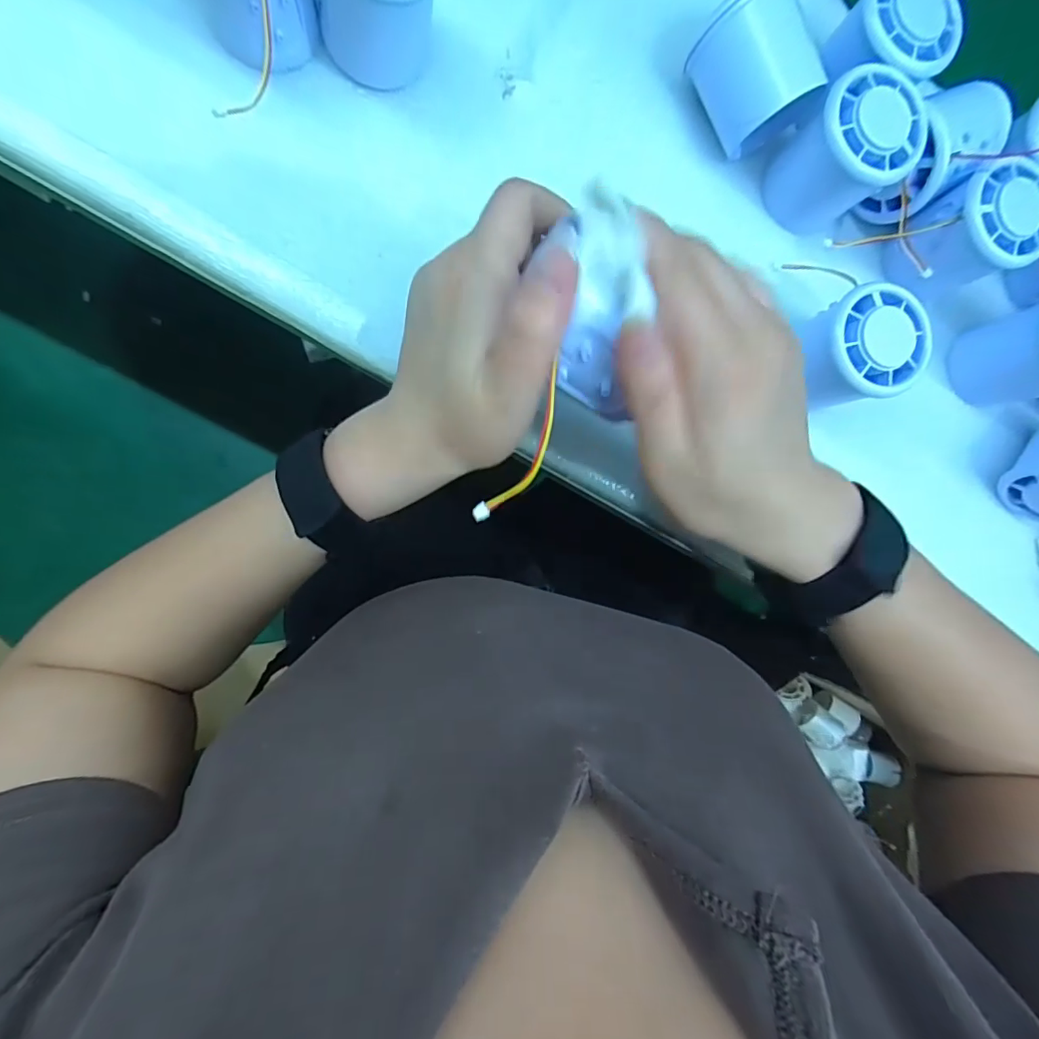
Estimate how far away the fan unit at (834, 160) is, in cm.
27.3
